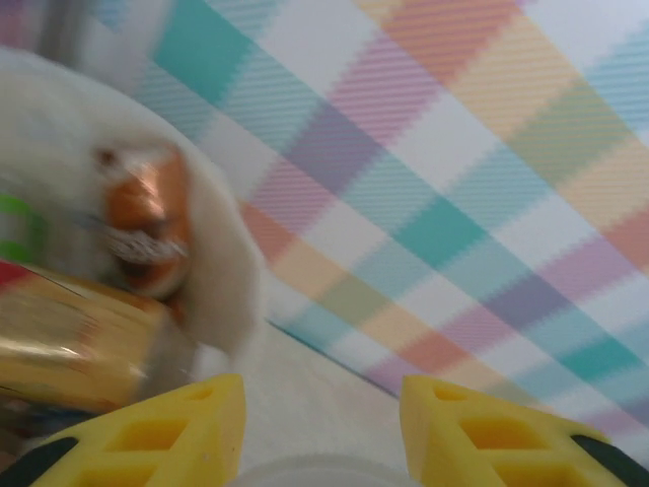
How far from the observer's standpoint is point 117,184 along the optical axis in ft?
0.847

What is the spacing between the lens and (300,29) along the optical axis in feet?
1.262

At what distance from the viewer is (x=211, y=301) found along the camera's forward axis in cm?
31.1

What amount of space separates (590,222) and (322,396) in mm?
442

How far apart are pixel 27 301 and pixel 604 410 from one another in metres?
0.845

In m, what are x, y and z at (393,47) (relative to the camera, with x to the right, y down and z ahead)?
(0.073, -0.190, 0.382)

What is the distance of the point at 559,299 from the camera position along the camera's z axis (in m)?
0.544

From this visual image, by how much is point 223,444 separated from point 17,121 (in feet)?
0.897

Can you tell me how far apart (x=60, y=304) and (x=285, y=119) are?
1.040 ft

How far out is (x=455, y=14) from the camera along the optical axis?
1.170 feet

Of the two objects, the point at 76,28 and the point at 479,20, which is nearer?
the point at 479,20

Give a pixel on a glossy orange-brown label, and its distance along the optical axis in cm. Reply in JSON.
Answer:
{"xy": [147, 218], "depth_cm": 26.6}

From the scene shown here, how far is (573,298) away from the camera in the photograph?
0.539 meters

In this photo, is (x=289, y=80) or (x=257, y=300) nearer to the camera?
(x=257, y=300)

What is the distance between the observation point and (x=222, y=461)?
0.241 ft

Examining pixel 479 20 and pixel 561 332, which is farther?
pixel 561 332

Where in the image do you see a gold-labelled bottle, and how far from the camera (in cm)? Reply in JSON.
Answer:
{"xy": [71, 345], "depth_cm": 18.7}

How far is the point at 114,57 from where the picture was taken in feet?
1.412

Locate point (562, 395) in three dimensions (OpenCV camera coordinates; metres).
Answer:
(0.417, 0.257, 0.674)
